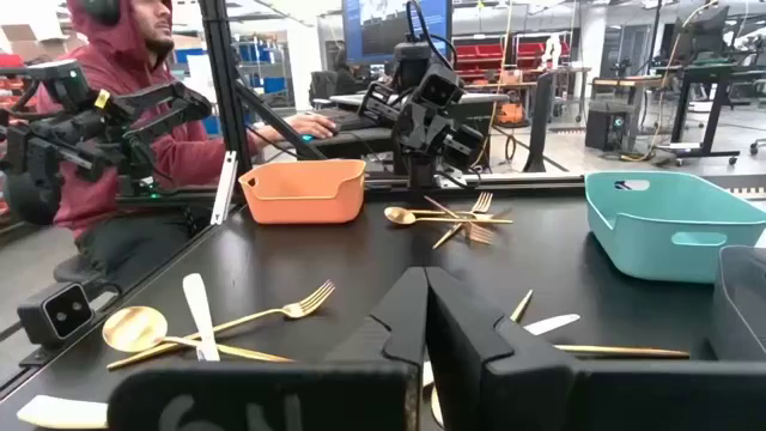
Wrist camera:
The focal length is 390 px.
Looking through the wrist camera, do I go up or down to face the white-handled knife at [195, 293] head-on? Answer in a sentence.

That's a move down.

To line the hand up with the spoon at [134, 331], how far left or right, and how far up or down? Answer in a sentence.

Shift it 27 cm left and 19 cm down.

How far is the thin gold-coloured metal utensil at [296, 310] from the end effector fingertips? Answer in a sentence.

It's 33 cm.

Does the teal bin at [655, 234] lie left or right of the jaws? Answer in a sentence.

Pretty sure it's right.

